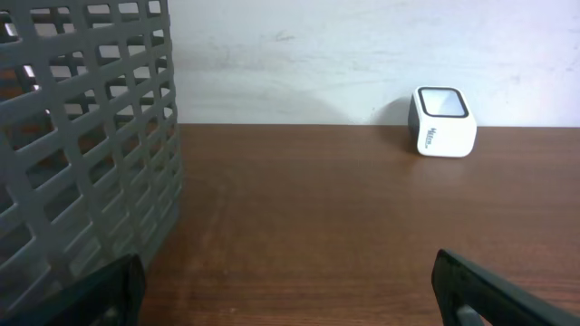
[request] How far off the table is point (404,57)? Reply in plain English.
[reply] It's 13.5 cm up.
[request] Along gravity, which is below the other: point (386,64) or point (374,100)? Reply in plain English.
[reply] Point (374,100) is lower.
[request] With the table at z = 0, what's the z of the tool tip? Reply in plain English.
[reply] The drop is 17.0 cm.
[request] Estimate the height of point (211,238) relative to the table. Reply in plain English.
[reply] It's 0.0 cm up.
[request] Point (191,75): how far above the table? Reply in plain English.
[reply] Its height is 9.7 cm.
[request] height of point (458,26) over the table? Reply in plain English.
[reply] It's 19.2 cm up.
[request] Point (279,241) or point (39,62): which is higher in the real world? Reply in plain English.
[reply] Point (39,62) is higher.
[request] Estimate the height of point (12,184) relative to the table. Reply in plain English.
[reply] It's 17.8 cm up.
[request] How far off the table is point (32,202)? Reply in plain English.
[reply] It's 16.4 cm up.
